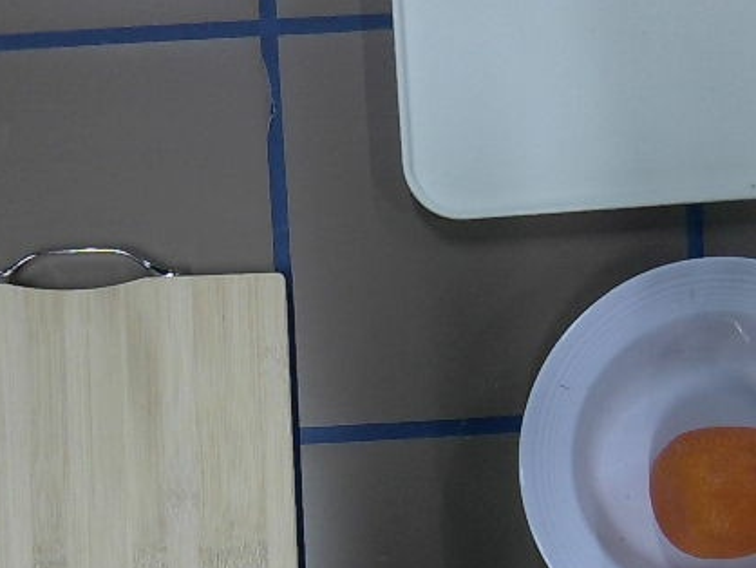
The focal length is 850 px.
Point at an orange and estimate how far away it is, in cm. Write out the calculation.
Position in the image: (727, 483)
Edge pixels: (720, 428), (738, 557)
Apparent span = √((738 - 720)² + (557 - 428)²) = 130 px
Physical span ≈ 6.7 cm
Distance = focal length × physical span / apparent span = 850 × 6.7 / 130 = 43.8 cm
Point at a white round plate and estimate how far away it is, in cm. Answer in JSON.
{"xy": [711, 339], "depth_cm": 47.6}
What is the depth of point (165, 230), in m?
0.50
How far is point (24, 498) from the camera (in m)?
0.49
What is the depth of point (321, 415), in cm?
50.0
